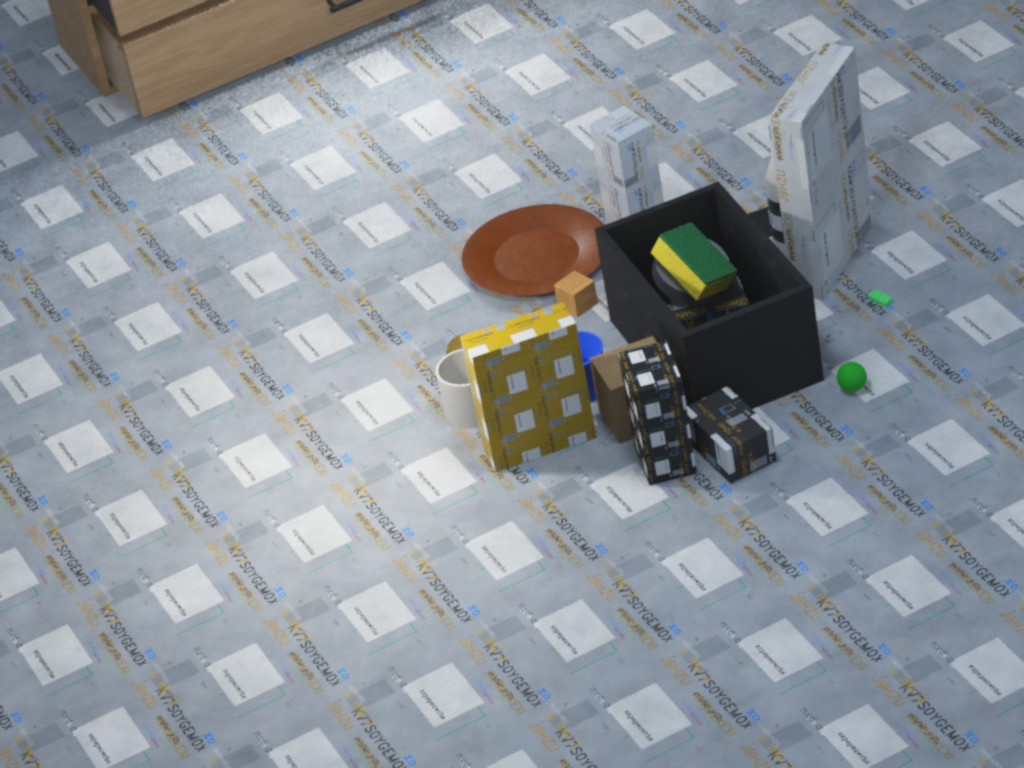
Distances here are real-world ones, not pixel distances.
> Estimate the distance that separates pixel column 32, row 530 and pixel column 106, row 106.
Roughly 1.07 m
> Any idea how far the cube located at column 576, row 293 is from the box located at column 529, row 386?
Roughly 0.33 m
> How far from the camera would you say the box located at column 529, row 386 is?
Roughly 4.63 m
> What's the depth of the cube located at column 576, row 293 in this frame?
Roughly 4.92 m
